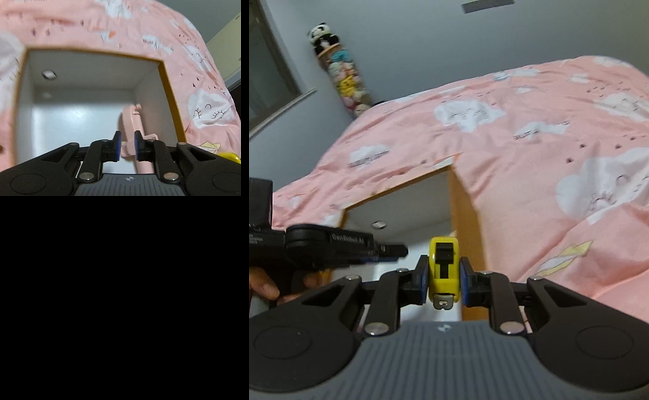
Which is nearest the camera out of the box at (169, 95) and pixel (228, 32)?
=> The box at (169, 95).
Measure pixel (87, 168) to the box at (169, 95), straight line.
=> Close to 18.5 cm.
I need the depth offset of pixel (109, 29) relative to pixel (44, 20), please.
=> 15.0 cm behind.
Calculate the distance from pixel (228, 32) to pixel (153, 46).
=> approx 217.5 cm
